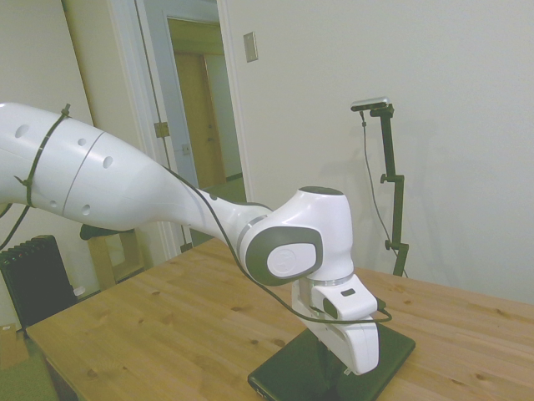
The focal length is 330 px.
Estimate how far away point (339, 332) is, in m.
0.481
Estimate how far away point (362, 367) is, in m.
0.439
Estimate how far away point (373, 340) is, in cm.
44.5
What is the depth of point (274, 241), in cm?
42.4
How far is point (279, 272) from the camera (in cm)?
43.2
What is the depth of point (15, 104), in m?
0.345
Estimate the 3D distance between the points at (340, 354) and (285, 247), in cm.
19.3
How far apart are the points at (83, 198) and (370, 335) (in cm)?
39.4
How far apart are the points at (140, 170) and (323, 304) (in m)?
0.305
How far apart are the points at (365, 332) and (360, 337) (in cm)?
1.2
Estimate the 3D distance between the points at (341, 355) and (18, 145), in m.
0.476
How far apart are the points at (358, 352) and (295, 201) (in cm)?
21.8
